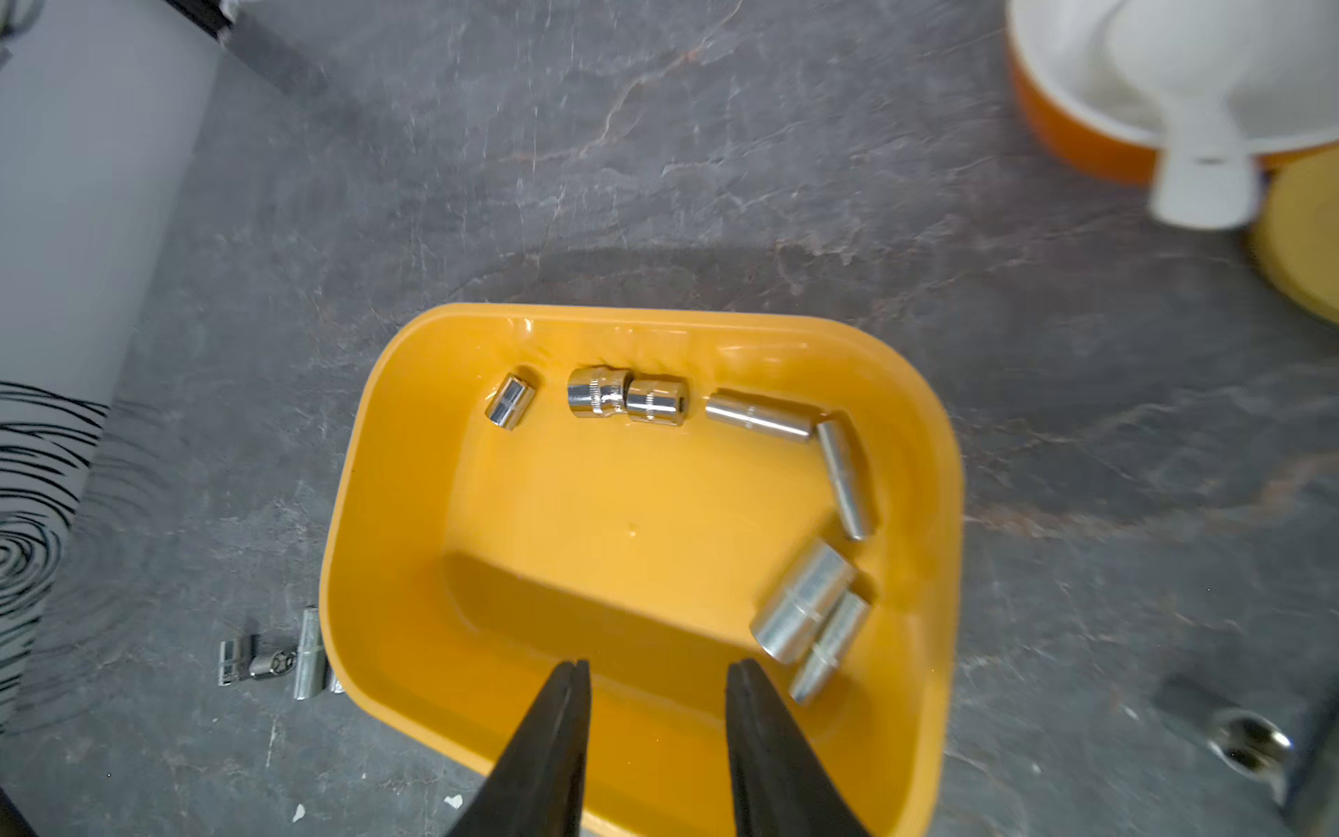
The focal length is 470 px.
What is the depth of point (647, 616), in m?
0.219
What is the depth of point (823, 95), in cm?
23.6
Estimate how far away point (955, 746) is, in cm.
17.4
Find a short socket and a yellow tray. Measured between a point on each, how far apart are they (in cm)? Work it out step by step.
Short socket: at (597, 385), depth ≈ 22.6 cm
Yellow tray: at (602, 542), depth ≈ 23.3 cm
Offset in the image plane ≈ 7.2 cm
Depth offset = 23.3 - 22.6 = 0.7 cm
Straight-line distance = √(offset in the image plane² + depth offset²) = √(7.2² + 0.7²) = 7.2 cm
